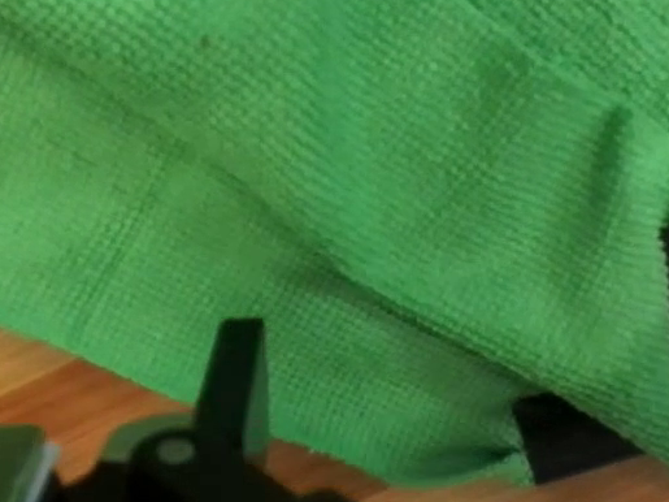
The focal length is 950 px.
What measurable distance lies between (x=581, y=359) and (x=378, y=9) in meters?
0.077

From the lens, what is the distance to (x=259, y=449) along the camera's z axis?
0.138 meters

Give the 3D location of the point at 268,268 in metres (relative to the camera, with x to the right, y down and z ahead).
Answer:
(-0.013, 0.004, 0.191)

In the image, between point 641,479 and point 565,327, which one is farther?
point 641,479

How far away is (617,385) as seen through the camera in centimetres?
18.5

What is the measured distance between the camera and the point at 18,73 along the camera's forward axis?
0.176 metres

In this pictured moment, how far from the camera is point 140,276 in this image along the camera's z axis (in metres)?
0.191

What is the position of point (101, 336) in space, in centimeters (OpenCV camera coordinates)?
(-4.7, 1.7, 19.3)

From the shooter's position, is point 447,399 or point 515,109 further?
point 447,399

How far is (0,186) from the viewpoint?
183mm

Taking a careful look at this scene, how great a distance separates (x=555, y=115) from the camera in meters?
0.174

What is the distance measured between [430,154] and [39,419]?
9.9cm

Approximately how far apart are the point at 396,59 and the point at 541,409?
0.263 feet

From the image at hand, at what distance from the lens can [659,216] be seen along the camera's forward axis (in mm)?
175

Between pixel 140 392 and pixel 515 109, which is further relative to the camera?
pixel 140 392

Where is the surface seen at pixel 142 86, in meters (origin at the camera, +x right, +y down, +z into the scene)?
(-0.032, -0.027, 0.159)

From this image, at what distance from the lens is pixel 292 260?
0.625ft

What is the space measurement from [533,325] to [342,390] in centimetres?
4.2

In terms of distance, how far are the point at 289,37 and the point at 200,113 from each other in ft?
0.065

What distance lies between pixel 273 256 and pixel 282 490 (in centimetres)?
8.6

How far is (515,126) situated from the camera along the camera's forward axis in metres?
0.175
